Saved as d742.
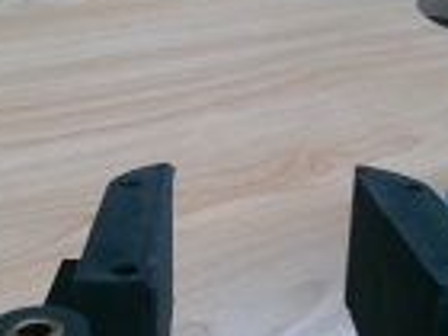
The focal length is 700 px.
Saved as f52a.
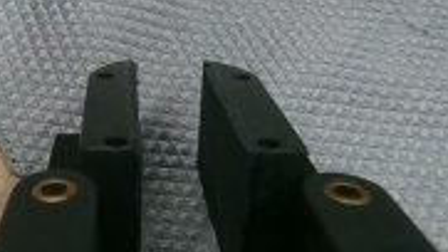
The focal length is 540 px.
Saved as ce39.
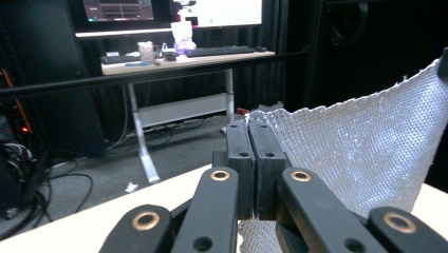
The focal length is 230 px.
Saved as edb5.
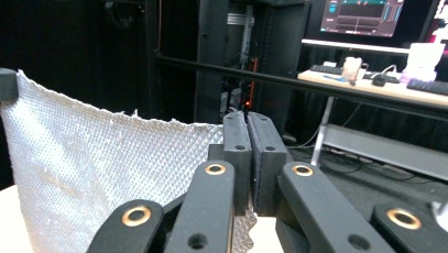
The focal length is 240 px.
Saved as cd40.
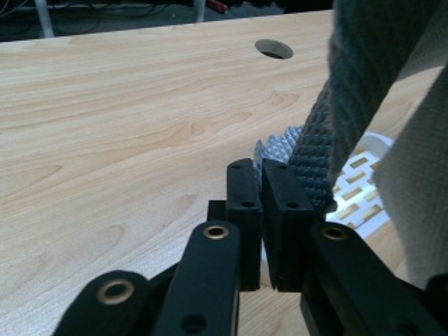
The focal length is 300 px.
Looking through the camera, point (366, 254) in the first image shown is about 3.8 inches away.
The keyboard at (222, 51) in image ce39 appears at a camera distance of 55.3 inches.
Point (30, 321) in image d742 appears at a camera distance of 2.7 inches.
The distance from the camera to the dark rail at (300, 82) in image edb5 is 39.9 inches.
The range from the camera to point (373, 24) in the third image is 45.2 inches.
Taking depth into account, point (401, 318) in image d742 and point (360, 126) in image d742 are 10.3 inches apart.
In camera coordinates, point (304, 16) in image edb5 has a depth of 53.7 inches.
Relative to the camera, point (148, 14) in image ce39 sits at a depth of 55.7 inches.
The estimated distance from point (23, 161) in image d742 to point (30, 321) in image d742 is 8.9 inches.
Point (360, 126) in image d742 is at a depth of 13.4 inches.
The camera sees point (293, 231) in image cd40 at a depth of 3.0 inches.
